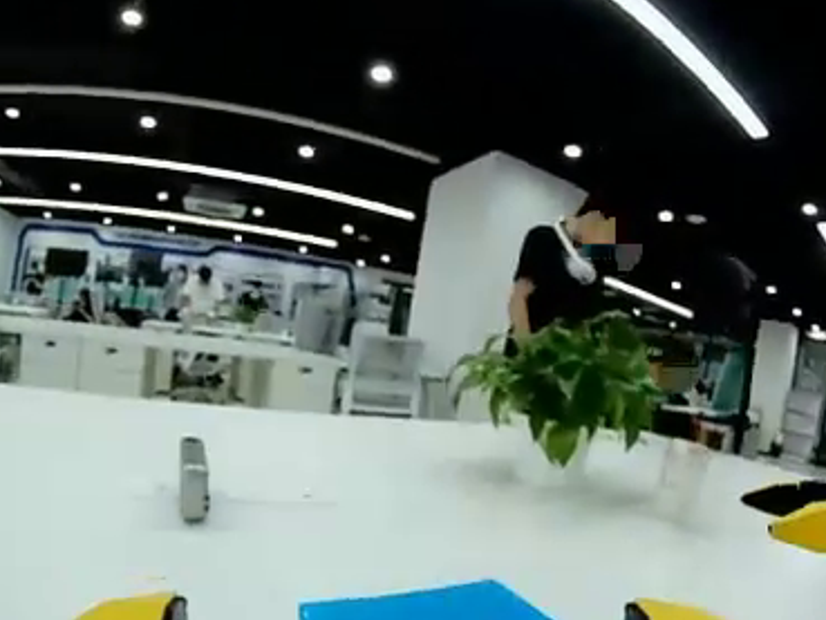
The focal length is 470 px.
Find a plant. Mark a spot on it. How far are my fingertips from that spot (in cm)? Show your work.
Where the fingertips would meet: pixel (425, 597), depth ≈ 11.6 cm
Plant: pixel (576, 379), depth ≈ 71.1 cm
Forward = object depth − fingertip depth = 71.1 − 11.6 = 59.5 cm
Right of the fingertips ≈ 25.4 cm
Down from the fingertips ≈ -5.3 cm
Straight-line distance = √(forward² + right² + down²) = √(59.5² + 25.4² + (-5.3)²) = 64.9 cm
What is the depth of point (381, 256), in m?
5.344
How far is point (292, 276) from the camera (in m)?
5.242
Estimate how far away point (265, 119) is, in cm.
351.9
